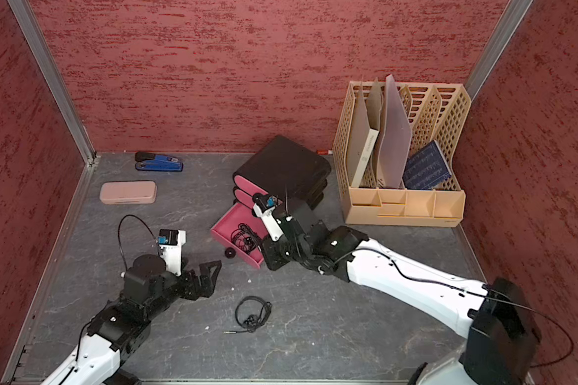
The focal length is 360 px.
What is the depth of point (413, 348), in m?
0.842
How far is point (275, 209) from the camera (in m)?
0.668
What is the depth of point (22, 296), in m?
0.910
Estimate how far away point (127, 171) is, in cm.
119.1
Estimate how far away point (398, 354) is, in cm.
83.1
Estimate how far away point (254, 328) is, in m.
0.863
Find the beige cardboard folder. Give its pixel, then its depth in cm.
(362, 143), 91.2 cm
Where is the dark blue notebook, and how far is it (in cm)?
(427, 167), 103.4 cm
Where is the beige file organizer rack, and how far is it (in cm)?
(395, 147), 103.3 cm
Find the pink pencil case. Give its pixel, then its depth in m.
(112, 192), 1.108 m
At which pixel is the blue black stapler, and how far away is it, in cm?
(145, 160), 118.7 cm
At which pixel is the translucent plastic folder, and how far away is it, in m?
(397, 133), 1.013 m
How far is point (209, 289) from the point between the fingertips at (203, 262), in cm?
10.2
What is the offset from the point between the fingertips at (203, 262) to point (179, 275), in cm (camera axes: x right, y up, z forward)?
-3.6, -0.7, -9.7
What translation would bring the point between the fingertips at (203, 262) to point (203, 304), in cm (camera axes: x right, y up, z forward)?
-0.9, -12.4, 8.7
